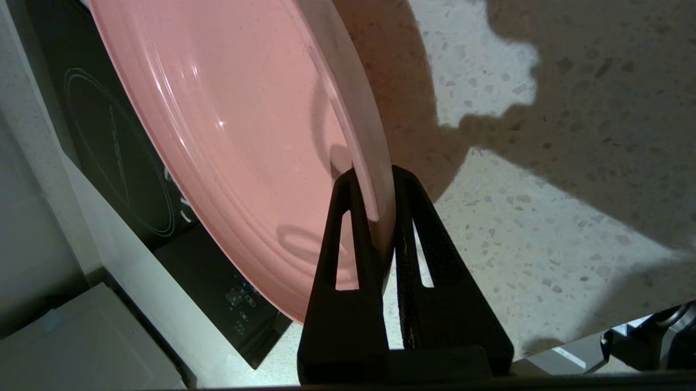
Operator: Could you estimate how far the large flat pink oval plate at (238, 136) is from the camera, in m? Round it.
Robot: 0.21
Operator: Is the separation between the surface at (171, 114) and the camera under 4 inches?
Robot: no
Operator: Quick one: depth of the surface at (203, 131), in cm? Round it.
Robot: 23
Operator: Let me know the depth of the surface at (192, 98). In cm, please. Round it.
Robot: 22
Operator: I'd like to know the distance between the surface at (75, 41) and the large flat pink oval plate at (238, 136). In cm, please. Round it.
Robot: 26
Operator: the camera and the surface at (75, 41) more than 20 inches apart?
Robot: no
